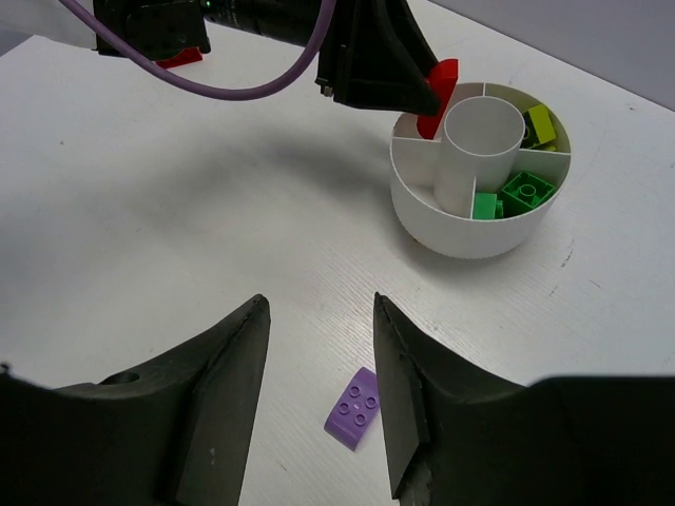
Prompt: How far must the jaws travel forward to reach the level of the green brick seen at column 526, row 190? Answer in a sentence.
Response: I'd say 19 centimeters.

Prompt: which way to nudge the arm for the green brick seen at column 526, row 190, left or right
Tell me briefly.
Response: Right, as far as I can tell.

